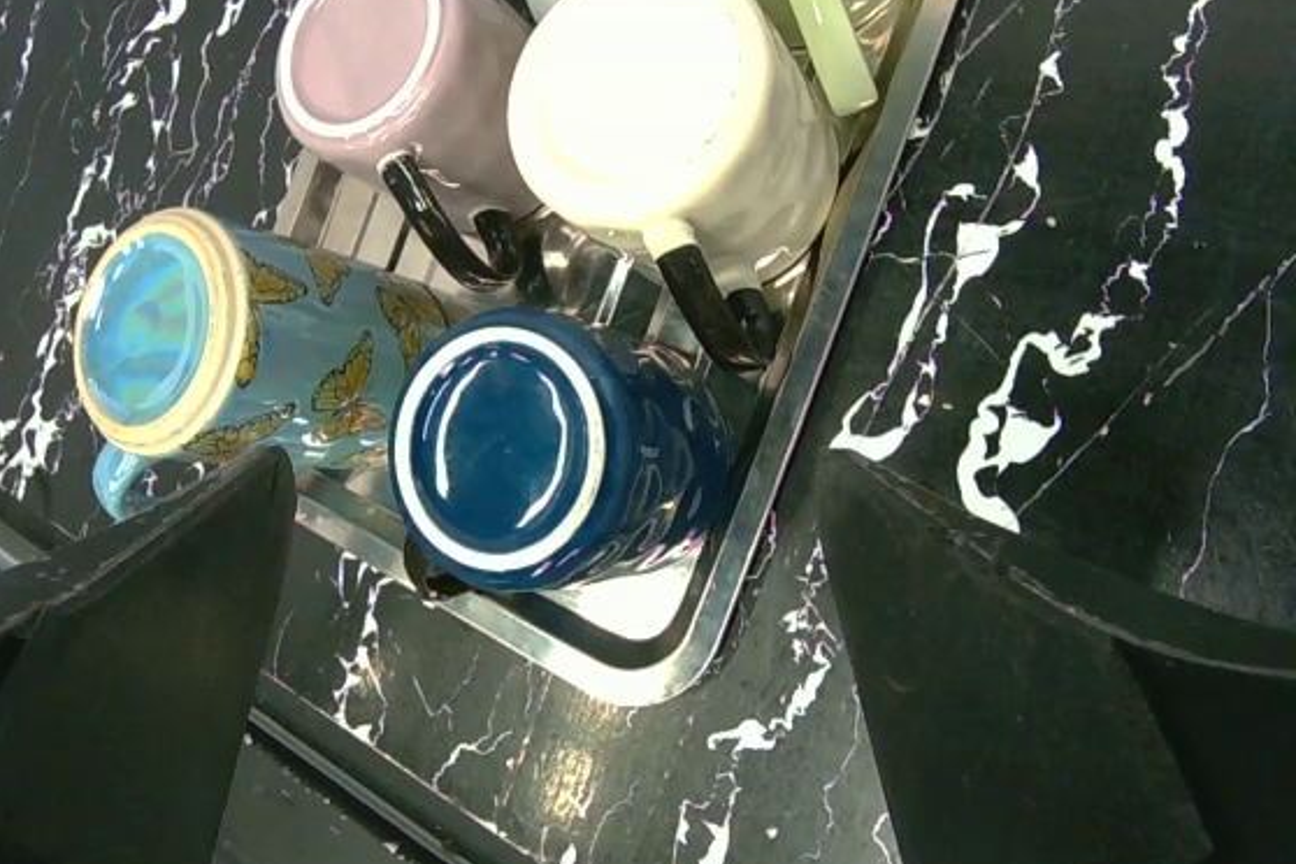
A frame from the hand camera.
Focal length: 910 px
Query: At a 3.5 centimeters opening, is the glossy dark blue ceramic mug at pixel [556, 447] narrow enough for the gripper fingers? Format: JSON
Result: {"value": false}
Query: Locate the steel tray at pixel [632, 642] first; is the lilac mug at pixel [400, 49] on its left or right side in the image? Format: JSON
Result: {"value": "left"}
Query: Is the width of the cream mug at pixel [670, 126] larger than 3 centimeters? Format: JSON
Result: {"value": true}
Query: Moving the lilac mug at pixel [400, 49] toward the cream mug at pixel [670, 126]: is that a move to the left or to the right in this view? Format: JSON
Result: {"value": "right"}
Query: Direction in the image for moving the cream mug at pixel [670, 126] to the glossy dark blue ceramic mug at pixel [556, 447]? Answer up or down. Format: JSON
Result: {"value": "down"}
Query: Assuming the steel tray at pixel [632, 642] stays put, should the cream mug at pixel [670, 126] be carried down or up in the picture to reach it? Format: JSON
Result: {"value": "down"}
